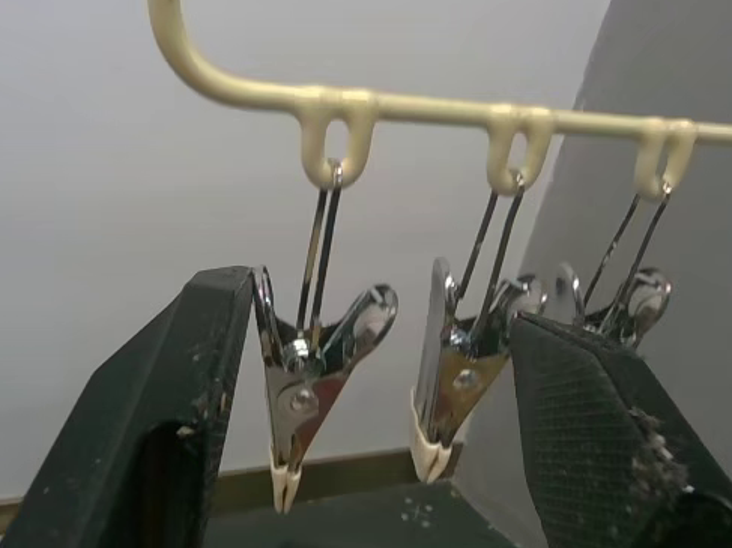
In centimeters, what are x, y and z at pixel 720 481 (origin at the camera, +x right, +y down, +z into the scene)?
(3.9, 2.3, 6.4)

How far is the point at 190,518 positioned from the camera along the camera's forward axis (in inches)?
2.68

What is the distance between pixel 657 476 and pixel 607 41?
0.95 metres

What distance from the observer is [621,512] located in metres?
0.07

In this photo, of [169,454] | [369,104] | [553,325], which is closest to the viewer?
[169,454]

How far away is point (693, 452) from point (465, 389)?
10.6 centimetres

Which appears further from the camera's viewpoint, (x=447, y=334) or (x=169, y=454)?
(x=447, y=334)

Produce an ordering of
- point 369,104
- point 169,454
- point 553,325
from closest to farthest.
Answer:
point 169,454 → point 553,325 → point 369,104

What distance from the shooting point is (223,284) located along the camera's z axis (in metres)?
0.09

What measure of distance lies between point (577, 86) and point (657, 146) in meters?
0.87

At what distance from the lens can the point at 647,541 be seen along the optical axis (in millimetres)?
66

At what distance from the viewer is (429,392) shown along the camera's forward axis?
176 millimetres

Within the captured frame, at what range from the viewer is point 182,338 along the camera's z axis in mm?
74

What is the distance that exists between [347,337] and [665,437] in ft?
0.30

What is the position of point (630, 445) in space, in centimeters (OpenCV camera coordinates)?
(3.1, 2.0, 7.0)

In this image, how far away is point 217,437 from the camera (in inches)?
2.75

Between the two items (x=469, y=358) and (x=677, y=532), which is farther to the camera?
(x=469, y=358)

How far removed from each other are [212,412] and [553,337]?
55 mm

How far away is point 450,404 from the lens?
174 millimetres

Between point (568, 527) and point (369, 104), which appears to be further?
point (369, 104)

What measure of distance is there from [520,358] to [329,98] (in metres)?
0.07

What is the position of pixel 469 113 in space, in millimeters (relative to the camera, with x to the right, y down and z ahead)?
(27, -42, 156)

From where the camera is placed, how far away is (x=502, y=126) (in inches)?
6.16
